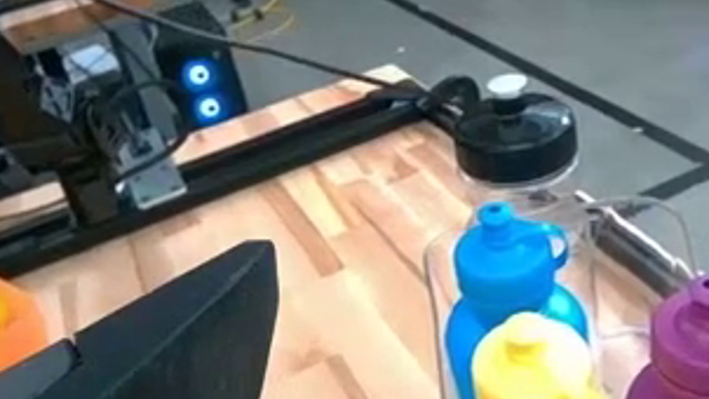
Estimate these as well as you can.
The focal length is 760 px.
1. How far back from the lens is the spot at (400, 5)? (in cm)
370.4 cm
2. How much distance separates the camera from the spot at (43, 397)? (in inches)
2.7 in
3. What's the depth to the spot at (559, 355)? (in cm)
28.7 cm
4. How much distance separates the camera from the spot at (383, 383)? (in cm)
55.9 cm
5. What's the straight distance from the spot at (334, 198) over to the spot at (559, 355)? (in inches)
20.1 in
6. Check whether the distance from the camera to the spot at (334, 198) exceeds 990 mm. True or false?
false
